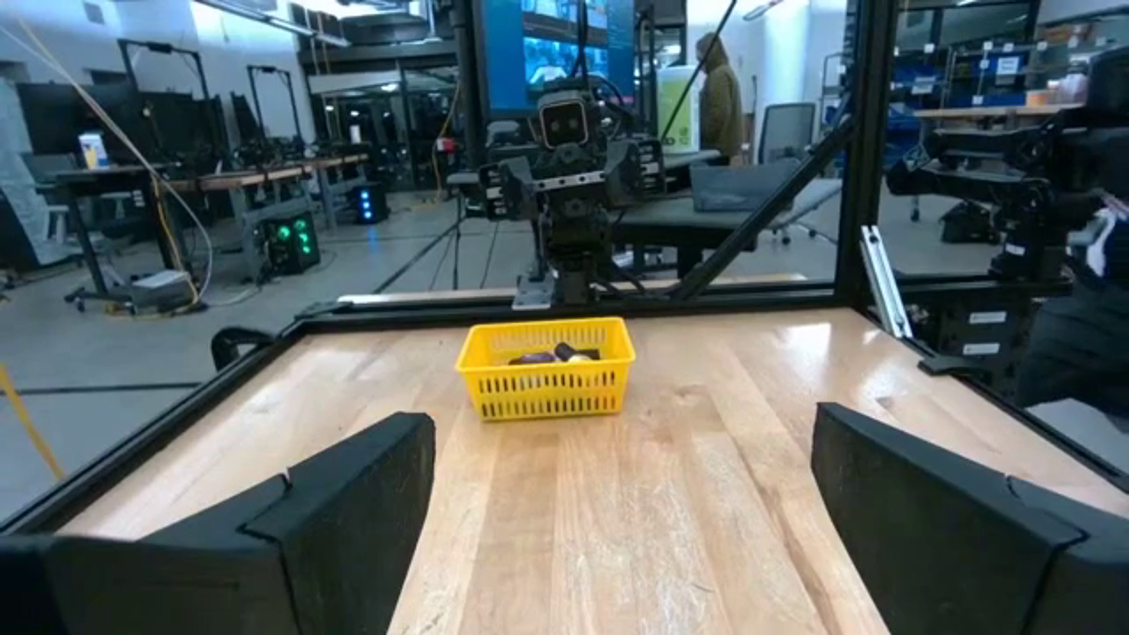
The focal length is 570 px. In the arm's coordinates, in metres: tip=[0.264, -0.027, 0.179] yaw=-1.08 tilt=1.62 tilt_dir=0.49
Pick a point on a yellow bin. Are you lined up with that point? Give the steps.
Yellow bin: at (531, 390)
Spot straight below the gripper: below the image
Error right in the image ≈ -0.054 m
Error up in the image ≈ 0.351 m
Image right, in the arm's axes = (cos(yaw), sin(yaw)) = (cos(-1.08), sin(-1.08)) = (0.471, -0.882)
Image up, in the arm's axes = (-sin(yaw), cos(yaw)) = (0.882, 0.471)
Move = error right × image right + error up × image up = -0.054 × (0.471, -0.882) + 0.351 × (0.882, 0.471) = (0.284, 0.213) m
Goal = tip + move = (0.264, -0.027) + (0.284, 0.213) = (0.548, 0.186) m
Length of the move = √(0.284² + 0.213²) = 0.355 m
Lined up (within 0.02 m)? 0.355 ≥ 0.02, so no
